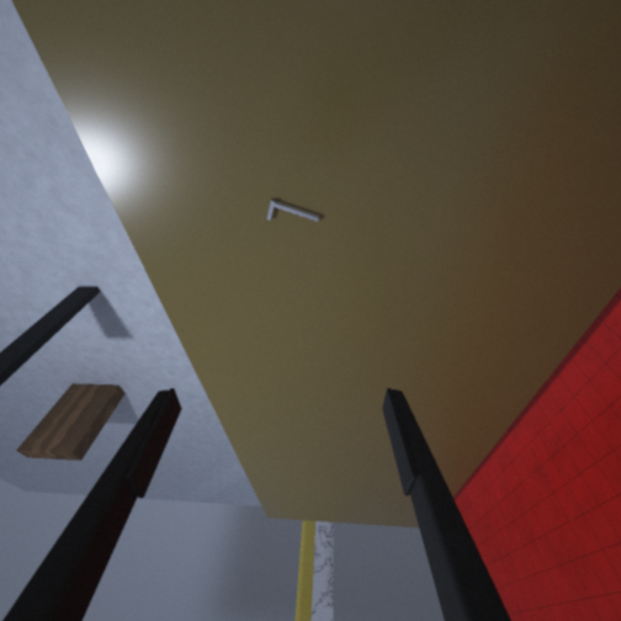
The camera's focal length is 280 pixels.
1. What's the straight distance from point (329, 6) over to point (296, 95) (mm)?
65
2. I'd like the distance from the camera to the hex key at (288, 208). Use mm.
325
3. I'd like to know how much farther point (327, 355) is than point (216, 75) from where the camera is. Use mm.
247
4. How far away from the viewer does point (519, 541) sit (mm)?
713
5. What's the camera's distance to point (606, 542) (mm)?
484
